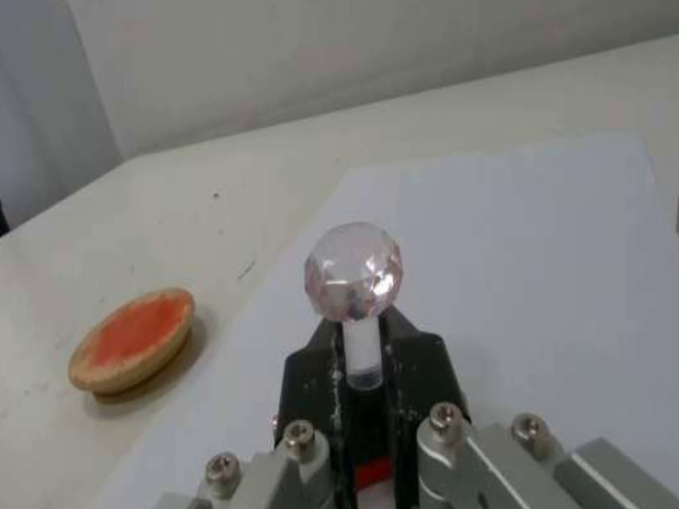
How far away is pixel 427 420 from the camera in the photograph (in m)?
0.087

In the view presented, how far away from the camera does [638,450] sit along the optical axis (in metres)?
0.129

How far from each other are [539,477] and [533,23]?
497mm

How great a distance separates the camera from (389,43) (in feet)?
1.746

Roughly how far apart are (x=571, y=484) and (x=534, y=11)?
1.602 feet

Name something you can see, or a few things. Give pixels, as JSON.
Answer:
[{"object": "clear faceted knob", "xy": [354, 272]}]

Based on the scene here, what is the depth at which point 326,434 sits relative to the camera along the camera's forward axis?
9.2 centimetres

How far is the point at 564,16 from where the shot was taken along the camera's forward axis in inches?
18.05

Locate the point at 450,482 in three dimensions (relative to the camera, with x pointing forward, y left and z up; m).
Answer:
(0.081, -0.022, -0.034)

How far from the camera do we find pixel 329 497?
3.47 inches

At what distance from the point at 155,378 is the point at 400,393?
17.7 centimetres

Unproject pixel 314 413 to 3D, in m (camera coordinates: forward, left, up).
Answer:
(0.096, 0.006, -0.028)

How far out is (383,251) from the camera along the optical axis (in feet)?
0.401

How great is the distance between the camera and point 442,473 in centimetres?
8.1
